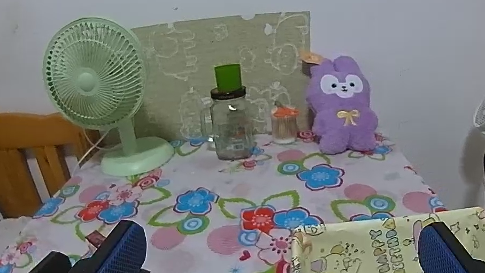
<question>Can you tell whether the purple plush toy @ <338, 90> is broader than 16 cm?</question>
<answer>no</answer>
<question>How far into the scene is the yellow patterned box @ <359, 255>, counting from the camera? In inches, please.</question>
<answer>11.5</answer>
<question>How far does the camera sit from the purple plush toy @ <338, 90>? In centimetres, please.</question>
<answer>67.0</answer>
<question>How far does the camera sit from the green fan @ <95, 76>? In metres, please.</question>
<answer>0.503</answer>
